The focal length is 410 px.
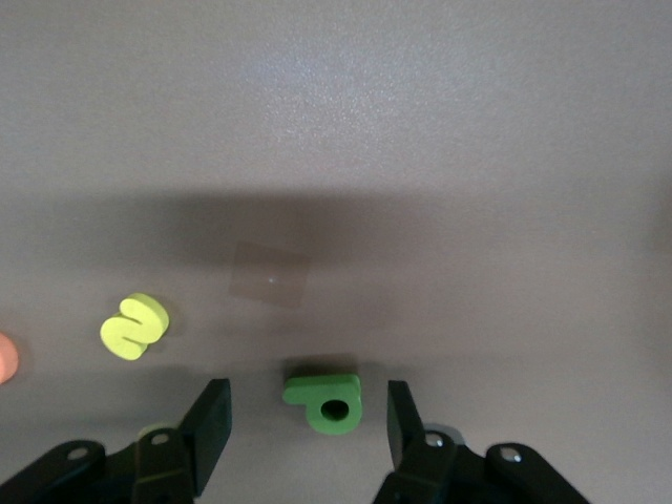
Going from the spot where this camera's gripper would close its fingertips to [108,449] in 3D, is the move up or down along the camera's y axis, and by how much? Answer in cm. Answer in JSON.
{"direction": "down", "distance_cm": 2.8}

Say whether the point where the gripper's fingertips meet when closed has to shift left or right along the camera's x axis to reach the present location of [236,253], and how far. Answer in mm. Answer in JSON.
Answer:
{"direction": "left", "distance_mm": 30}

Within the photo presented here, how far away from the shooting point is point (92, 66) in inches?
5.73

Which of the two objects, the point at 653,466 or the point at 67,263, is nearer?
the point at 67,263

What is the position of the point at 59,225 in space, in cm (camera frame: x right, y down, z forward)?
(-10.9, -1.1, 15.7)

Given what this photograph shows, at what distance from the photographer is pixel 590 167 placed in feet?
0.522

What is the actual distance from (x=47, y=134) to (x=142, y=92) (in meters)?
0.039

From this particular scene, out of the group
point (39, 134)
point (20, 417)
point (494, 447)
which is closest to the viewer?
point (494, 447)

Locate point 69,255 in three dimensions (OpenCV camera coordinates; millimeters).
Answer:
(-107, 1, 160)

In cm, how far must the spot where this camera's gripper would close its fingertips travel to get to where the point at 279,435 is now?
3.1

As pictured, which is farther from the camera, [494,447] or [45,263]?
[45,263]

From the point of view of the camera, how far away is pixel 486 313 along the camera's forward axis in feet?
0.561

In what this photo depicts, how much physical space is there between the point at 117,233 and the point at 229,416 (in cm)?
8.4

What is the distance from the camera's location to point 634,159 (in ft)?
0.522

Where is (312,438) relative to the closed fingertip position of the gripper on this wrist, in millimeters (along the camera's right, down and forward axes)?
(-1, 23, 18)

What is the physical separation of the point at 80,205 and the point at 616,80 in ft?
0.691

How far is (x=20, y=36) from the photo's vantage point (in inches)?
5.62

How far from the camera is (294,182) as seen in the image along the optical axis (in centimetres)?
15.7

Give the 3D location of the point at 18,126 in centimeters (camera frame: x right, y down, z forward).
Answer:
(-11.8, -4.7, 14.9)

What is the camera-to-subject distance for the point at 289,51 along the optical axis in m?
0.147

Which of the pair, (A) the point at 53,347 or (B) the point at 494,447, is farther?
(A) the point at 53,347

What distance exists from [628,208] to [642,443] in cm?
11.2

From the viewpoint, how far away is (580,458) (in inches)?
7.40

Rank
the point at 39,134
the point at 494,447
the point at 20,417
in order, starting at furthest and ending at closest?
the point at 20,417 > the point at 39,134 > the point at 494,447

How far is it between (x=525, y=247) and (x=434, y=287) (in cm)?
4.0

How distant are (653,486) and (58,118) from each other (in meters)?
0.304

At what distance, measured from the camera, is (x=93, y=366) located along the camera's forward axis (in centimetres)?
17.0
